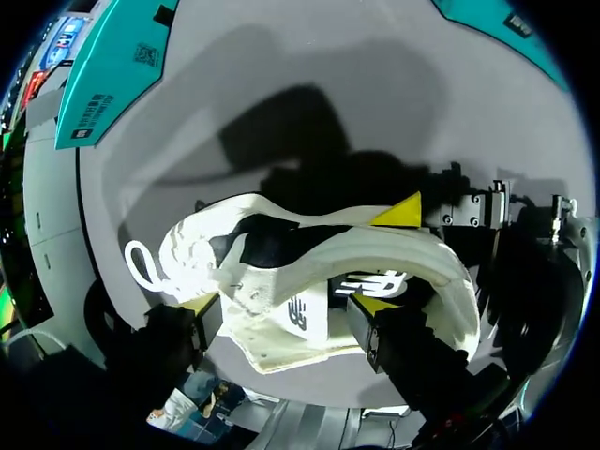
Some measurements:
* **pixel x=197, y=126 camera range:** 19.5 centimetres.
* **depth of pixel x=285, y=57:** 14.8 centimetres.
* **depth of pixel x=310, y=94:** 15.3 centimetres.
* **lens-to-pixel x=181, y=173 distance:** 21.9 centimetres.
